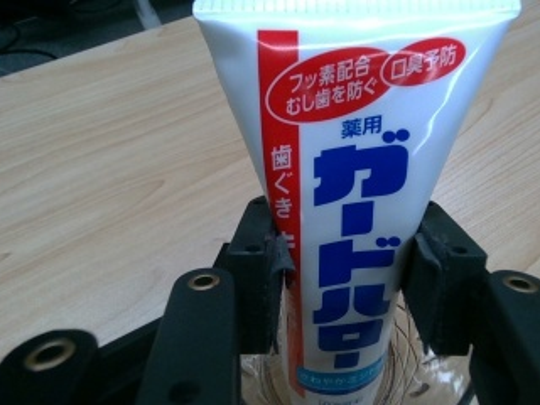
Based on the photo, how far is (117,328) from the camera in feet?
0.67

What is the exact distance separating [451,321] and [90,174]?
9.98 inches

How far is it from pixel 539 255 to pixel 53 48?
1672 millimetres

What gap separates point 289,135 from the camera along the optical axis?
0.224ft

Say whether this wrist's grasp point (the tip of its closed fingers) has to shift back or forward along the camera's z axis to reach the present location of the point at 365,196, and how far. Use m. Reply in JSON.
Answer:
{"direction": "back", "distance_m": 0.037}

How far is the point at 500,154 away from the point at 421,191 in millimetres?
216

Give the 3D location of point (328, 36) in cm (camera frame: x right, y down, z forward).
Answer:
(0.9, -2.7, 5.8)

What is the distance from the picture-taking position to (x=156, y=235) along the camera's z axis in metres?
0.23

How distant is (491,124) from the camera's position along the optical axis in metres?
0.26

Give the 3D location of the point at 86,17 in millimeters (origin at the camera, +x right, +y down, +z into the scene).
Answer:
(-720, -733, 1516)

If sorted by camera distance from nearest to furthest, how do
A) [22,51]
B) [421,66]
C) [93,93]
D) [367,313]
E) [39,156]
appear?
[421,66]
[367,313]
[39,156]
[93,93]
[22,51]

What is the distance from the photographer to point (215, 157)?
263 millimetres

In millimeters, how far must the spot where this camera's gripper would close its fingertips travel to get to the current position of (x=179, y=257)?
136

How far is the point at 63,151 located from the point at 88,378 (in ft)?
0.85

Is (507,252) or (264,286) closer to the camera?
(264,286)

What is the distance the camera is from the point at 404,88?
0.06m

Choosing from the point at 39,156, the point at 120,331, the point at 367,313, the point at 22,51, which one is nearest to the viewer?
the point at 367,313

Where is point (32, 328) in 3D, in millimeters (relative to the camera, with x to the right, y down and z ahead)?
(-127, 68, 209)

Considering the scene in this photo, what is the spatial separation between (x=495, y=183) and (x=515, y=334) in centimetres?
21.3

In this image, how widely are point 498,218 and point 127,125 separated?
26.9 centimetres

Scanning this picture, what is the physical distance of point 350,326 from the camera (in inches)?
3.68

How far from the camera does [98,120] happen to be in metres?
0.29

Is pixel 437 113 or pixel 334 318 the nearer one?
pixel 437 113

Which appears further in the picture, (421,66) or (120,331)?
(120,331)

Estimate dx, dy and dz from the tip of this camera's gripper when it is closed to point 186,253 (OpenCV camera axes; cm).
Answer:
(-7.0, 2.3, 11.3)

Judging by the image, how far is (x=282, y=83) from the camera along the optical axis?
2.46 inches

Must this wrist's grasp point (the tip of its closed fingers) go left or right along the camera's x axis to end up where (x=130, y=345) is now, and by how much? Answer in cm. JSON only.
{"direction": "left", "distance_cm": 4.5}
